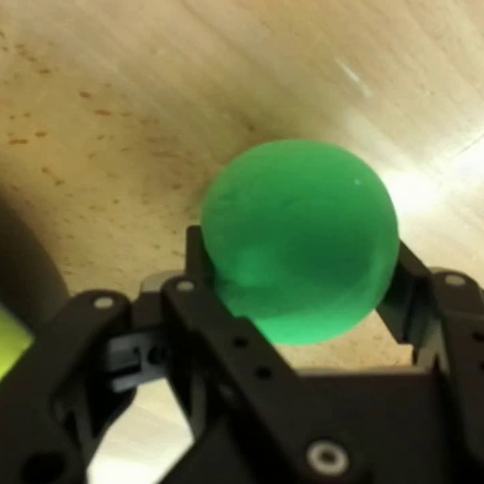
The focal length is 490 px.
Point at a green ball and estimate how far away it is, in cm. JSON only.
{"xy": [299, 202], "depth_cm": 13.0}
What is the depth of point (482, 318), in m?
0.10
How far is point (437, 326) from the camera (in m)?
0.10
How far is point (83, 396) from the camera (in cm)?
10.0
